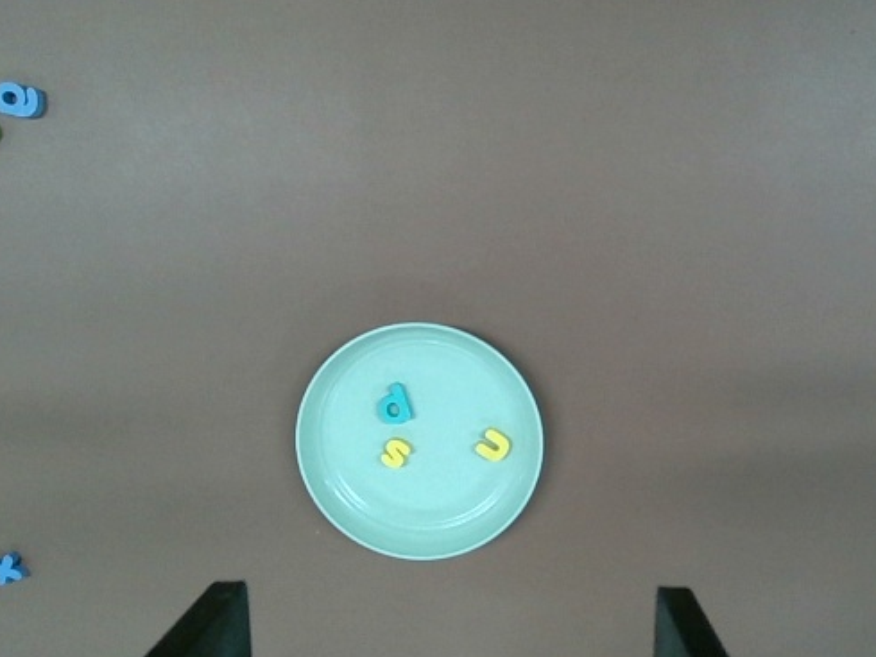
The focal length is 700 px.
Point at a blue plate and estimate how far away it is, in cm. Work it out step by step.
Location: (402, 468)
Endpoints: (296, 441), (541, 441)
Size in pixels = 541 - 296 = 245 px
Real size ≈ 19.9 cm
Distance from the camera = focal length × real size / size in pixels = 700 × 19.9 / 245 = 56.9 cm
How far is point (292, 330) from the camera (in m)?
0.569
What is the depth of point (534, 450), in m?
0.561
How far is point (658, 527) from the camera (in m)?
0.592
